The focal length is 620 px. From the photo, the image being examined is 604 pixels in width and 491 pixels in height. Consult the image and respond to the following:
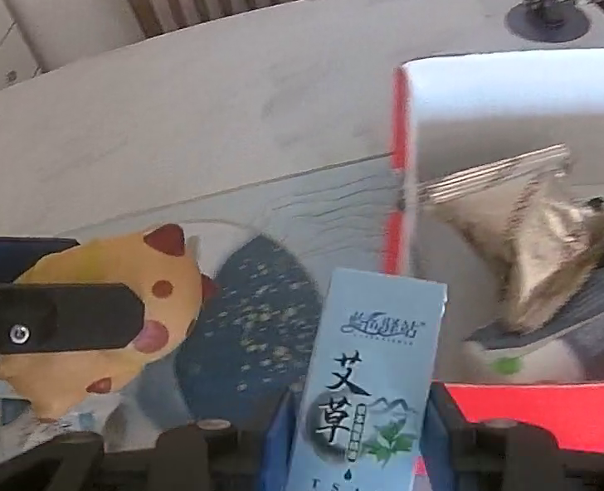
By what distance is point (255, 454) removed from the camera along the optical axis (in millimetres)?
97

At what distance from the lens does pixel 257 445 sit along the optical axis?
99 mm

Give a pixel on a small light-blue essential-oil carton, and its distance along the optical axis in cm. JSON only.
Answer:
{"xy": [364, 409], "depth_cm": 12.4}

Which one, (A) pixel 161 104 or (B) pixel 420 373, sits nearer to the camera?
(B) pixel 420 373

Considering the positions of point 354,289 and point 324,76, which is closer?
point 354,289

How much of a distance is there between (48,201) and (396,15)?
0.36 metres

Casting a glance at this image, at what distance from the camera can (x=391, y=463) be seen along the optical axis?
0.12 m

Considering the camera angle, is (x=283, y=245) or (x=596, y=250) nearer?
(x=596, y=250)

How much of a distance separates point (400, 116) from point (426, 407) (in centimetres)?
20.9

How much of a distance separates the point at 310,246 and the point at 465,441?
298 millimetres

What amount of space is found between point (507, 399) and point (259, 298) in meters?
0.20

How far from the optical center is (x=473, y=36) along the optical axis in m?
0.51

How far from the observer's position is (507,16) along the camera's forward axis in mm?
514

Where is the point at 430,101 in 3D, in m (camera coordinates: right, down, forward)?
(0.071, -0.082, 0.339)

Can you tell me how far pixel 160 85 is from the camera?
22.51 inches

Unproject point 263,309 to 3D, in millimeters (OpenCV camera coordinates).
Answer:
(-23, 38, 371)

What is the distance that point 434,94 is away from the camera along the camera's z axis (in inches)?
13.19

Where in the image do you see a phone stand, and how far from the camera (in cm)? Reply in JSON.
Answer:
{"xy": [551, 7], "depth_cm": 45.3}

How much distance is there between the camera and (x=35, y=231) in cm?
48.2
